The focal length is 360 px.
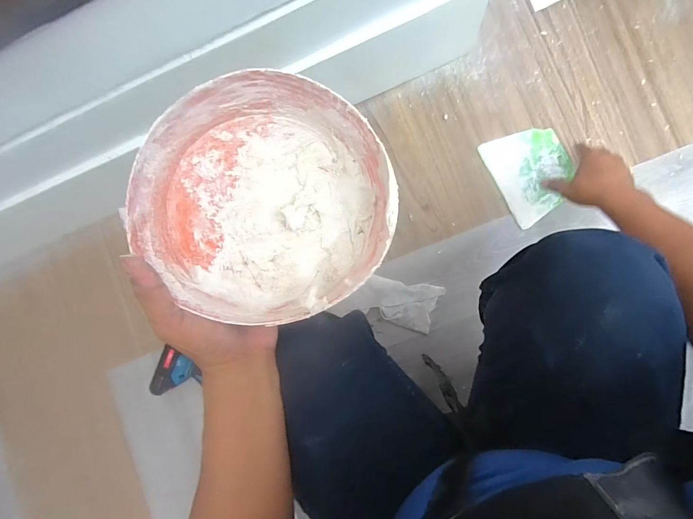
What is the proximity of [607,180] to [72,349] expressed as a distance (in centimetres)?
103.6

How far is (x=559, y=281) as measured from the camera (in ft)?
1.049

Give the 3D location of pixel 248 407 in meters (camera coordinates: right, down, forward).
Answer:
(-0.083, 0.126, 0.305)

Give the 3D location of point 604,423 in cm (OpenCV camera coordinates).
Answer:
(22.4, 14.3, 31.3)

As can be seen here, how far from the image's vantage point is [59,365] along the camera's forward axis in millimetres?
761

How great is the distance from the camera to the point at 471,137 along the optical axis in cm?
65.5

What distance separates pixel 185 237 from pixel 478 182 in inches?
20.43

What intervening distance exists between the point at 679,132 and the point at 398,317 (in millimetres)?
567

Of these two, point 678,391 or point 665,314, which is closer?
point 665,314

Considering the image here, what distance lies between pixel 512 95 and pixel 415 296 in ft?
1.316

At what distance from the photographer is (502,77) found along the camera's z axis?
64.8 cm

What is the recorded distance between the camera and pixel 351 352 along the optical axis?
1.239 feet

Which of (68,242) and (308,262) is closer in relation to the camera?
(308,262)

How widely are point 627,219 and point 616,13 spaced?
448 millimetres

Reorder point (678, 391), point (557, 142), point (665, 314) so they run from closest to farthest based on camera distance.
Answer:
point (665, 314), point (678, 391), point (557, 142)

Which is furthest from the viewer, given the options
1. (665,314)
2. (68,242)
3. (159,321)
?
(68,242)

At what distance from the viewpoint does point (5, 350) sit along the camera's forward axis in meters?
0.796

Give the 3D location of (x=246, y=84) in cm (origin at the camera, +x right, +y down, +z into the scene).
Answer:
(-8.1, -14.2, 29.1)

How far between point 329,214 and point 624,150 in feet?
1.922

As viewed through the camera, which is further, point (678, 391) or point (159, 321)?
point (678, 391)

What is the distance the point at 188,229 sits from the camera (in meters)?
0.333

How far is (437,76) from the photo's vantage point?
26.21 inches

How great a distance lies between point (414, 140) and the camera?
26.51 inches
